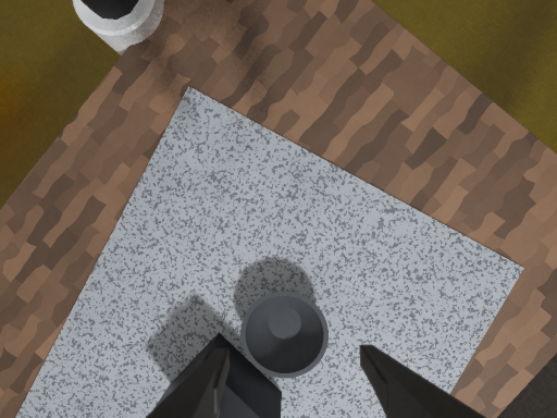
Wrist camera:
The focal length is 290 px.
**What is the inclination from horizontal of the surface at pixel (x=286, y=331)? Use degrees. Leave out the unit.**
0

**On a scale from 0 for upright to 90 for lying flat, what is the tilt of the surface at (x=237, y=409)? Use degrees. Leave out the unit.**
90

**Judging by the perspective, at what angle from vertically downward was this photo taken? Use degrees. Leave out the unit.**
3

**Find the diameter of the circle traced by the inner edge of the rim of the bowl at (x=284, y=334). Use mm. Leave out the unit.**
78

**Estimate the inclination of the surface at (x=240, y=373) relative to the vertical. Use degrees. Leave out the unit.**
0

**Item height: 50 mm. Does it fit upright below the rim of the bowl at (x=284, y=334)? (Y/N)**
N

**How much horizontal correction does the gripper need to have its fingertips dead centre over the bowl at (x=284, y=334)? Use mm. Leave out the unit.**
58

